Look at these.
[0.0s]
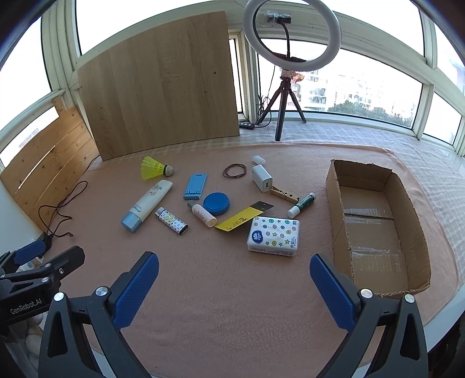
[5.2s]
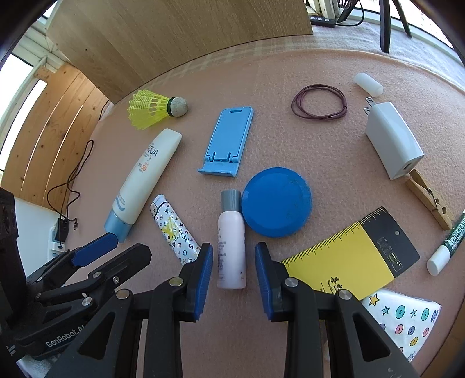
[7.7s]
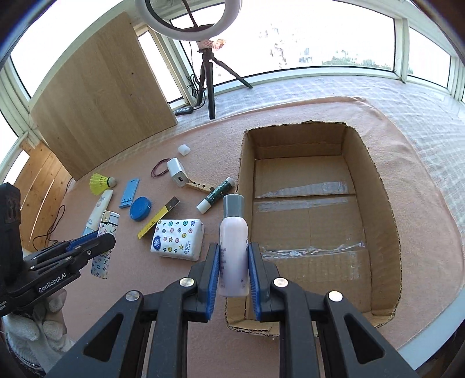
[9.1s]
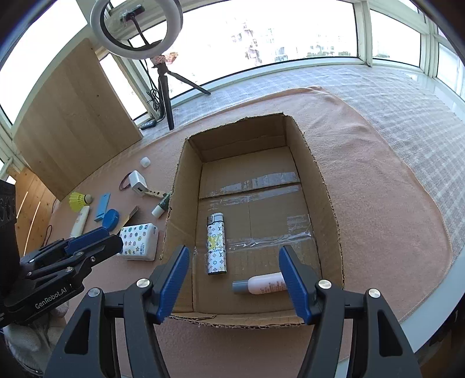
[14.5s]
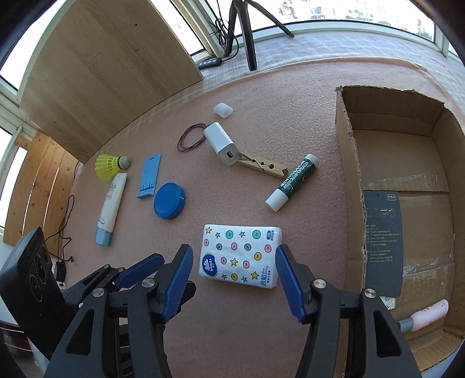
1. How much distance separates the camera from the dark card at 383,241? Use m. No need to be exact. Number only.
0.11
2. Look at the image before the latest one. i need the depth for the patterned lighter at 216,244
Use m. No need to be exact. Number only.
0.21
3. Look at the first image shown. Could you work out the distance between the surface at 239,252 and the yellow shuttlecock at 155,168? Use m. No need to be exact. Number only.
0.29
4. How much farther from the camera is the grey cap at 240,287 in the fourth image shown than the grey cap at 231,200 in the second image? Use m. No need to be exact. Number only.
0.05
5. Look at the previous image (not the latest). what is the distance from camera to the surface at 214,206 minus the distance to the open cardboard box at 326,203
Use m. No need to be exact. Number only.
0.10
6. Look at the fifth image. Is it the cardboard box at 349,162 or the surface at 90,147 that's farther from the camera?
surface at 90,147
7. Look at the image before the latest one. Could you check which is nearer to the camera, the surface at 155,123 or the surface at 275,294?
surface at 275,294
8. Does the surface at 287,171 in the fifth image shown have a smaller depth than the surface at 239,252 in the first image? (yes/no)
yes
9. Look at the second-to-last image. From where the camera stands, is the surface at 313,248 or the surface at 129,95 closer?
surface at 313,248
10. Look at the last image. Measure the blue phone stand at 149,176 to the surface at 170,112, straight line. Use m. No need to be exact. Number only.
0.15
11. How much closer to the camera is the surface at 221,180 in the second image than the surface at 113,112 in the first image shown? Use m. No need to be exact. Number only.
0.30
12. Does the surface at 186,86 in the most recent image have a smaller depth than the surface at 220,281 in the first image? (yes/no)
no
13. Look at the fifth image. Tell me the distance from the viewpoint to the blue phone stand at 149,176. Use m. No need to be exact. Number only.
0.27
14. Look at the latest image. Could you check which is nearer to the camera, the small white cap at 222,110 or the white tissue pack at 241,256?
white tissue pack
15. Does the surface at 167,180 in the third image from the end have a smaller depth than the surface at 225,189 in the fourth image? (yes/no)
no
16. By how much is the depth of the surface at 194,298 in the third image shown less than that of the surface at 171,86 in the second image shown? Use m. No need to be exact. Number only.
0.19
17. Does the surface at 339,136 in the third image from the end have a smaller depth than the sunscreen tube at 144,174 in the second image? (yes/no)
no
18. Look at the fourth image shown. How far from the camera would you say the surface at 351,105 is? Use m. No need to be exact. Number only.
0.31
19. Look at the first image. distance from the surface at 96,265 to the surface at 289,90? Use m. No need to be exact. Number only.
0.68
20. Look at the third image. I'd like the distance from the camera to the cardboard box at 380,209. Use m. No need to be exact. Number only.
0.15
